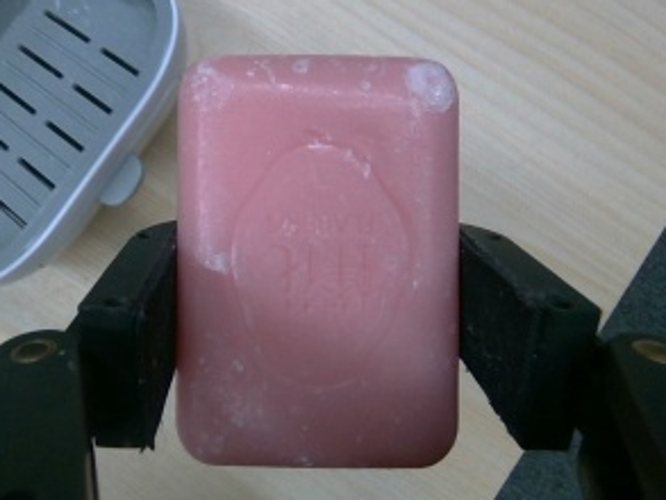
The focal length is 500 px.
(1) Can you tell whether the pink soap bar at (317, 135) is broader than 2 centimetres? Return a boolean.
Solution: true
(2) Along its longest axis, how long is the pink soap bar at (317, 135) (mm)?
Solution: 68 millimetres
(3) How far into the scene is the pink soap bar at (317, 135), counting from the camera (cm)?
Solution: 8.1 centimetres
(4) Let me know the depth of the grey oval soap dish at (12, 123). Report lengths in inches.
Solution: 7.4 inches
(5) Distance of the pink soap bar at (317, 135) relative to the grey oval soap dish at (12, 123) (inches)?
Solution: 6.0 inches
